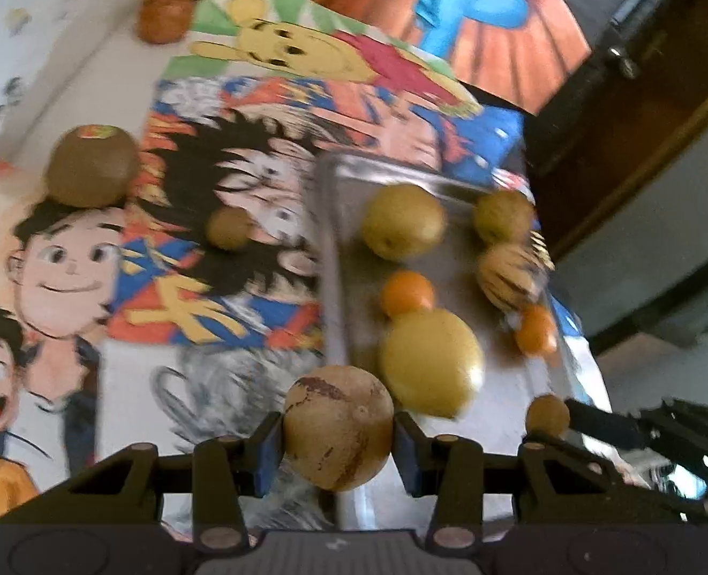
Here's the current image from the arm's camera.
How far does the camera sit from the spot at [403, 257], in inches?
10.0 inches

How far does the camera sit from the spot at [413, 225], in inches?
9.5 inches

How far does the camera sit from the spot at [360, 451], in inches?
4.7 inches

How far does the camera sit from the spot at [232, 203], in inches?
10.0 inches

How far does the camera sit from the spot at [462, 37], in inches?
26.5 inches

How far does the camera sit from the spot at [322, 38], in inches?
17.2 inches

